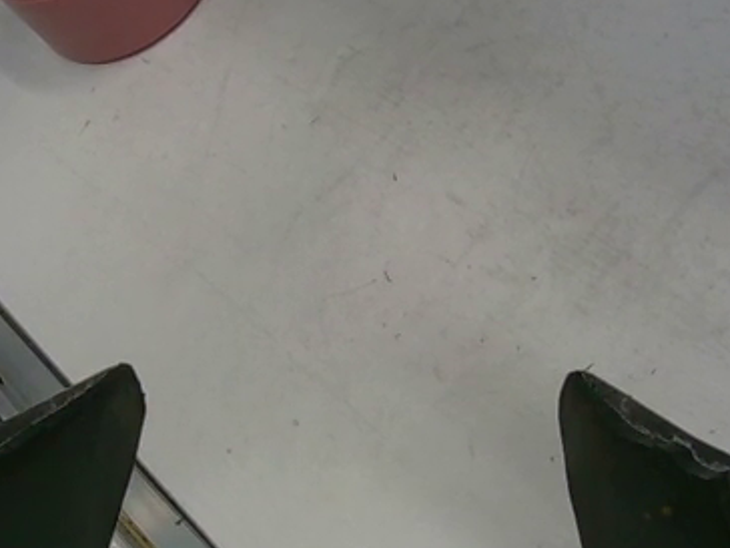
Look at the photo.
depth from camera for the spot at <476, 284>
38.7 cm
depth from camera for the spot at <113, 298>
45.8 cm
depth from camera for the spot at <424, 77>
44.6 cm
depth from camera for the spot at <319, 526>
36.4 cm
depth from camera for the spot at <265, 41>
49.8 cm
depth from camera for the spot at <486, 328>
37.6 cm
